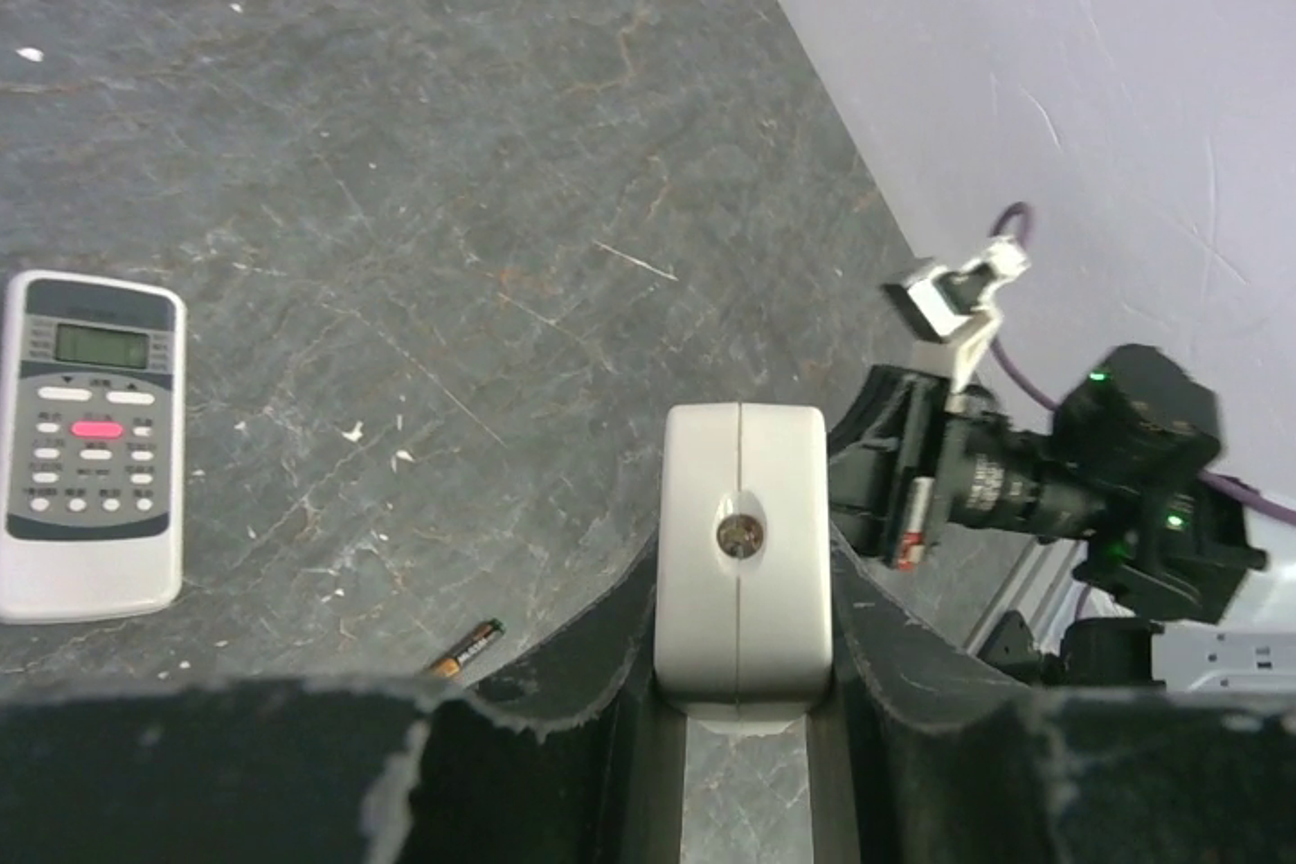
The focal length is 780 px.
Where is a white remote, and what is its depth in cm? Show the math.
Position in the image: (87, 450)
Edge pixels: (81, 619), (87, 276)
Size in the image = √((87 − 81)² + (619 − 276)²) = 343 px
Physical size ≈ 13.3 cm
Distance from the camera = focal length × physical size / size in the image = 780 × 13.3 / 343 = 30.2 cm
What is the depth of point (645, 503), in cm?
47.3
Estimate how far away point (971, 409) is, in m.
0.393
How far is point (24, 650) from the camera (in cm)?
26.9
